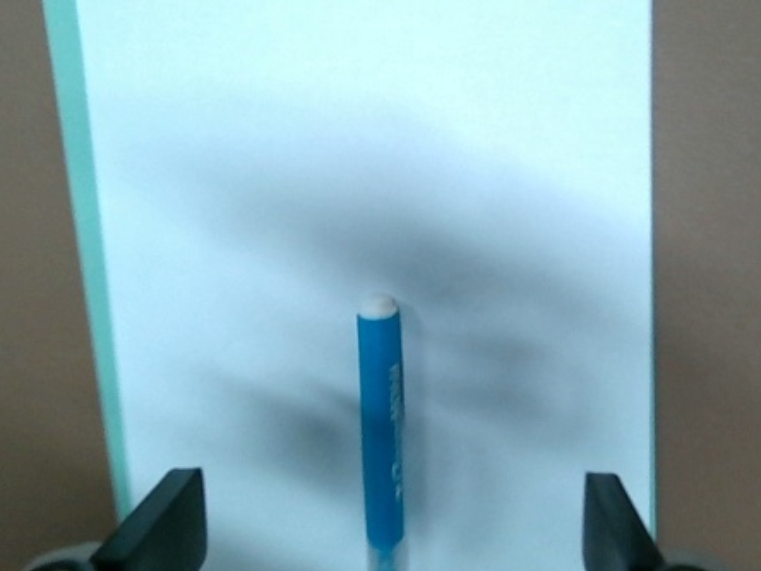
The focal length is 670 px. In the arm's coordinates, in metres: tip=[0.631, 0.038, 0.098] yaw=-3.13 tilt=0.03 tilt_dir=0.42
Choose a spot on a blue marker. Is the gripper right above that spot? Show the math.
Blue marker: pixel (381, 426)
Where the gripper would land: (422, 369)
Gap right in the image ≈ -0.014 m
Gap up in the image ≈ -0.018 m
Image right, in the arm's axes = (cos(yaw), sin(yaw)) = (cos(-3.13), sin(-3.13)) = (-1.000, -0.012)
Image up, in the arm's axes = (-sin(yaw), cos(yaw)) = (0.012, -1.000)
Move = gap right × image right + gap up × image up = -0.014 × (-1.000, -0.012) + (-0.018) × (0.012, -1.000) = (0.014, 0.018) m
New position = tip + move = (0.631, 0.038) + (0.014, 0.018) = (0.645, 0.056) m
Distance to move = √(0.014² + 0.018²) = 0.023 m
Lined up (within 0.02 m)? 0.023 ≥ 0.02, so no
